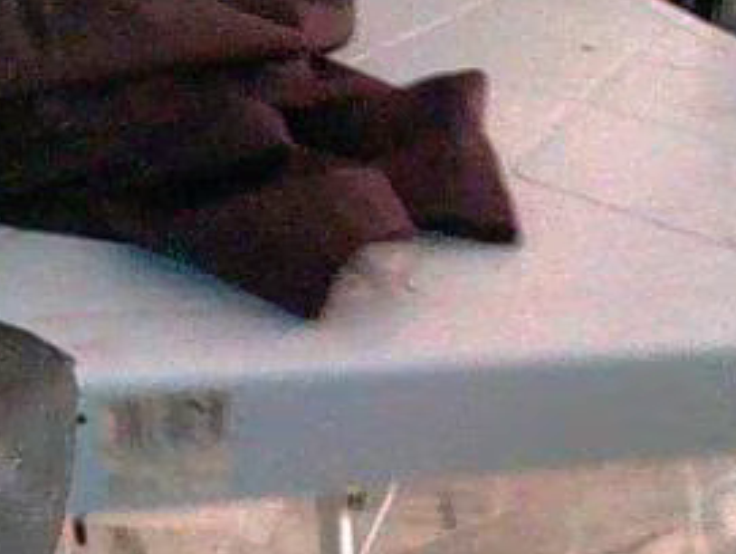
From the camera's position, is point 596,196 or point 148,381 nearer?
point 148,381

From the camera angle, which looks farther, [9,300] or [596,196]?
[596,196]

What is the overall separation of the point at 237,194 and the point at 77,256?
49mm

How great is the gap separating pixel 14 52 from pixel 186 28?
0.059m

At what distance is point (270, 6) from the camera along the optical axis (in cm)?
39.5

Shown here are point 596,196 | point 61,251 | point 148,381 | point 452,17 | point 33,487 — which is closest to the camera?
point 33,487

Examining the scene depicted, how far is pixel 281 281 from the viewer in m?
0.299

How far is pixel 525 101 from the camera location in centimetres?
51.2

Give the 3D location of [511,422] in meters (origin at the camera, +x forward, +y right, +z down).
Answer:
(0.301, 0.039, 0.040)

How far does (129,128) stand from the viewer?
333 millimetres

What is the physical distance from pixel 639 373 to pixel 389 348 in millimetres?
73

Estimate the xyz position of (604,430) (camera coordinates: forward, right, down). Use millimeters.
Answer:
(313, 67, 44)

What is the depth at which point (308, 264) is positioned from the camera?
0.978 feet

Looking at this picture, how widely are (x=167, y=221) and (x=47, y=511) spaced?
0.231 m

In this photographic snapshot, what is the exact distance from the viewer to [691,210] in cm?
40.9

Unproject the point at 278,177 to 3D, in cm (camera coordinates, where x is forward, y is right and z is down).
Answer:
(32.0, -2.6, -2.8)

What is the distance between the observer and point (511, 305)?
32.0cm

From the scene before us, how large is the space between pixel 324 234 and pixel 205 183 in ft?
0.160

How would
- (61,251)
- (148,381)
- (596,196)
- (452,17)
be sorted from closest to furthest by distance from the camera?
(148,381), (61,251), (596,196), (452,17)

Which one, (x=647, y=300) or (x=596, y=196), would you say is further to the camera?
(x=596, y=196)

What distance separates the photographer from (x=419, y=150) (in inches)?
14.65

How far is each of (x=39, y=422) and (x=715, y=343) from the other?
25.8cm

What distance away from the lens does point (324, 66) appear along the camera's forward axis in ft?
1.403
